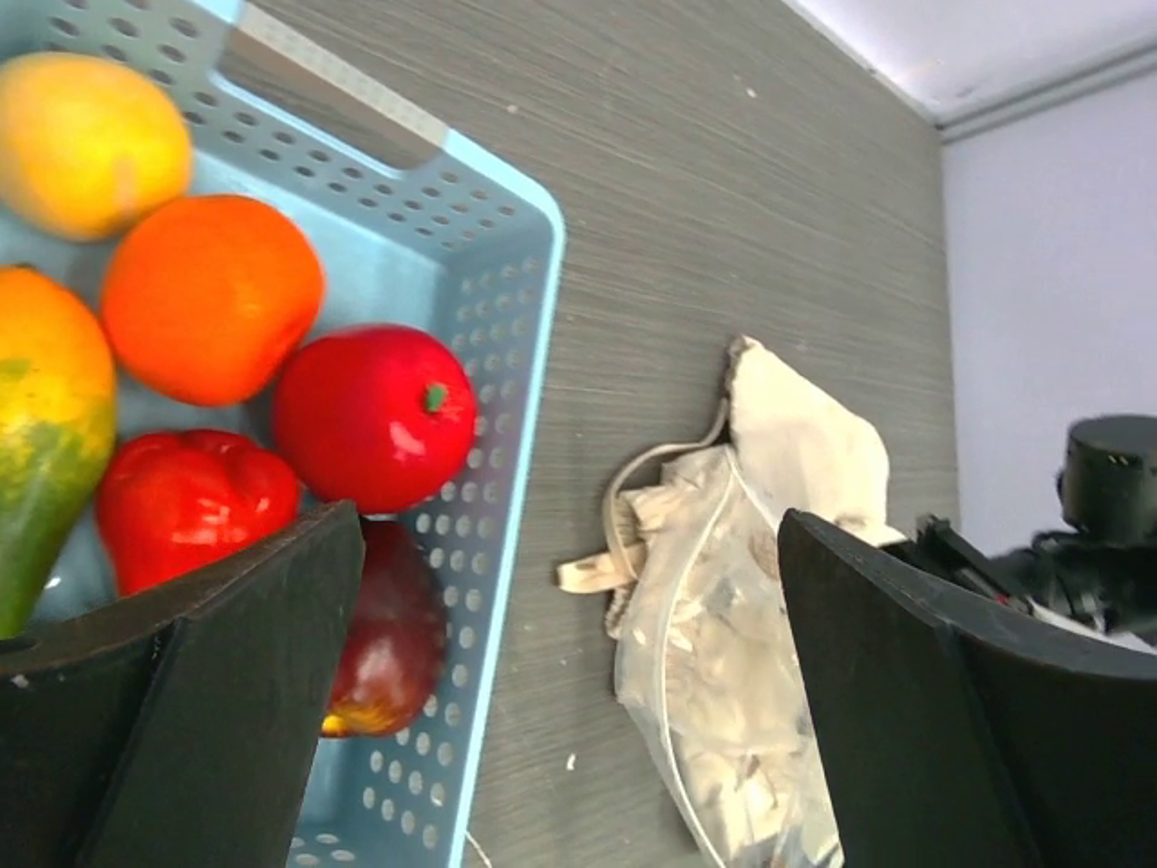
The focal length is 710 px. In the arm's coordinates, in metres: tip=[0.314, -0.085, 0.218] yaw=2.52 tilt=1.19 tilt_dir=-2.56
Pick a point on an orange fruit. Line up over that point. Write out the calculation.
Orange fruit: at (214, 284)
Going straight down, the gripper lands at: (255, 533)
Gap right in the picture: about -0.041 m
Gap up in the picture: about 0.079 m
Picture right, in the arm's axes = (cos(yaw), sin(yaw)) = (cos(2.52), sin(2.52)) = (-0.813, 0.582)
Picture up, in the arm's axes = (-sin(yaw), cos(yaw)) = (-0.582, -0.813)
Move = gap right * picture right + gap up * picture up = -0.041 * (-0.813, 0.582) + 0.079 * (-0.582, -0.813) = (-0.013, -0.088) m
Goal = tip + move = (0.314, -0.085) + (-0.013, -0.088) = (0.301, -0.173) m
Length of the move = sqrt((-0.013)^2 + (-0.088)^2) = 0.089 m
Lined up before the move (within 0.02 m)? 0.089 >= 0.02, so no
